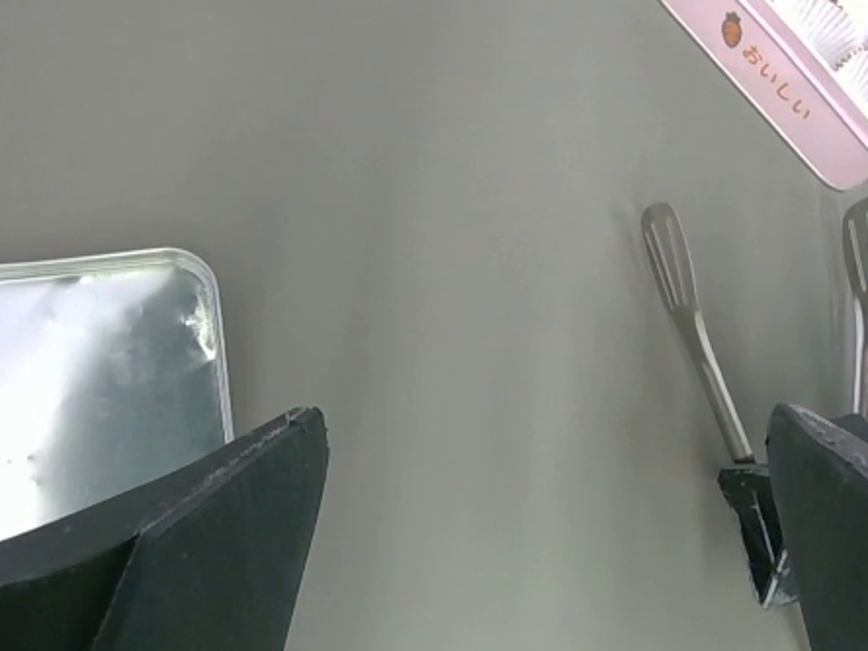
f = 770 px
finger-to-shiny steel tray located at <67, 380> gap: 270 millimeters
